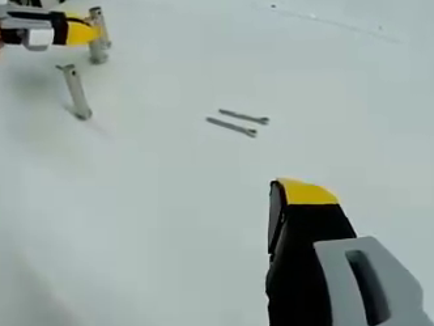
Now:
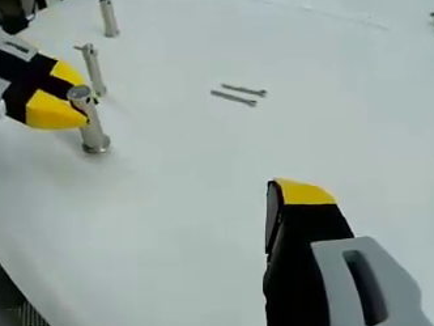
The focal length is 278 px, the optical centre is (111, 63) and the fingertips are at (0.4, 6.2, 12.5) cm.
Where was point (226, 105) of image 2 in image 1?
[223, 134]
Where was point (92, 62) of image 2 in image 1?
[74, 83]
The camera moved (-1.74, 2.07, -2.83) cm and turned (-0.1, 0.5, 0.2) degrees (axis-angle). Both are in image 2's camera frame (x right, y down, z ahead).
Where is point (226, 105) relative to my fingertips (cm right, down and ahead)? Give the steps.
Same point in image 1: (223, 134)
Lens distortion: large, but it has little effect on this depth
With the camera's turn undone = (223, 134) rotated by (0.1, -0.5, -0.2) degrees = (220, 133)
Shift in y = 133 - 105 = 28 px
Pixels from centre = 133 - 63 = 70 px
Depth = (focal length * move down - pixels from centre * move ahead) / shift = (278 * 2.07 - 70 * (-2.83)) / 28 = (575.46 - (-198.1)) / 28 = 773.56 / 28 = 27.6 cm
Right of the camera: about 12.2 cm
Down from the camera: about 4.5 cm
Offset = (right, down, depth) - fingertips = (12.2, 4.5, 27.6) - (0.4, 6.2, 12.5) = (11.8, -1.7, 15.1) cm
If I closed now, would that point be between the fingertips? no
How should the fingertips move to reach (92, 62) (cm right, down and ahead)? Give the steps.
Same point in image 1: (74, 83)
Lens distortion: small
With the camera's turn undone = (74, 83) rotated by (0.1, -0.5, -0.2) degrees = (72, 83)
Shift in y = 83 - 62 = 21 px
Pixels from centre = 83 - 63 = 20 px
Depth = (focal length * move down - pixels from centre * move ahead) / shift = (278 * 2.07 - 20 * (-2.83)) / 21 = (575.46 - (-56.6)) / 21 = 632.06 / 21 = 30.1 cm
Right of the camera = (x - centre x) * depth / focal length = (92 - 111) * 30.1 / 278 = -2.1 cm
Down from the camera = (y - centre y) * depth / focal length = (62 - 63) * 30.1 / 278 = -0.1 cm
Offset = (right, down, depth) - fingertips = (-2.1, -0.1, 30.1) - (0.4, 6.2, 12.5) = (-2.5, -6.3, 17.6) cm
If I closed now, would that point be between the fingertips? no
